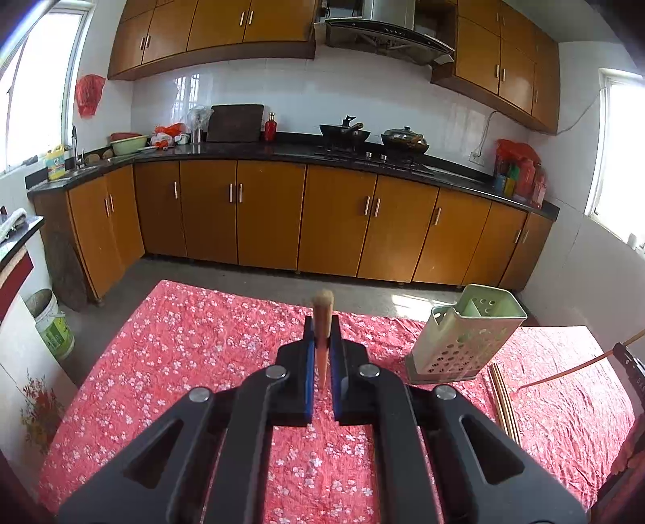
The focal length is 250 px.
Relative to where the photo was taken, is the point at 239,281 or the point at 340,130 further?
the point at 239,281

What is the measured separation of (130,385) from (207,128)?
1.825m

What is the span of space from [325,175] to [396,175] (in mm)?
382

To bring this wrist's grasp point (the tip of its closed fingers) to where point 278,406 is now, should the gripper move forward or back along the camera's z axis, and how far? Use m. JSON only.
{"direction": "back", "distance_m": 0.066}

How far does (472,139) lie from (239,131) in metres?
1.823

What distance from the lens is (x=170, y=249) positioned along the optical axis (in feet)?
4.833

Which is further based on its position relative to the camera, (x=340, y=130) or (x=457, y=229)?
(x=457, y=229)

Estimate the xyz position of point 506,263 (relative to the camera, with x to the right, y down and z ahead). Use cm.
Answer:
(139.1, 0.6, 148.6)

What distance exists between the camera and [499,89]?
103.1 centimetres

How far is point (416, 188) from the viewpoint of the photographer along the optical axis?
1258mm

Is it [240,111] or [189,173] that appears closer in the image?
[189,173]

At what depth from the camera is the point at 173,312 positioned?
359mm

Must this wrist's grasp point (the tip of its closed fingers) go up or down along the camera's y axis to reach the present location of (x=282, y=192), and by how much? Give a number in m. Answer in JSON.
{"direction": "up", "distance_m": 0.414}

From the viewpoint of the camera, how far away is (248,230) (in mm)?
1403

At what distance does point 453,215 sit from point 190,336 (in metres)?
1.467

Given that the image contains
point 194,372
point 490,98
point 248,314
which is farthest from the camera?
point 490,98

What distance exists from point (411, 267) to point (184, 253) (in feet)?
4.959

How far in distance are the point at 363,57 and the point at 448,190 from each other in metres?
1.140

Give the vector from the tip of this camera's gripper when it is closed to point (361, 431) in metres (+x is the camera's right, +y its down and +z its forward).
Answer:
(0.048, 0.166, 0.113)

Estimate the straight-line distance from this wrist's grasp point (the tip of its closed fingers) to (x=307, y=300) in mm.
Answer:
1291

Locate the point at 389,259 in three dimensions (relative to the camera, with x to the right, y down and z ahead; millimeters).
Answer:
(419, -23, 1497)

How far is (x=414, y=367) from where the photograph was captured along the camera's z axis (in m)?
0.314

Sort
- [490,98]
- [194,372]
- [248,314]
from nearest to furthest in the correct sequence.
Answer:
[194,372] → [248,314] → [490,98]

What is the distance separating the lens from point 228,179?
1239 mm

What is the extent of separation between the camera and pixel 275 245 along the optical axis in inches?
57.30

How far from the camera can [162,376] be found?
0.256 m

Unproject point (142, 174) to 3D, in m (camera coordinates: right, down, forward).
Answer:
(-1.132, -0.560, 1.197)
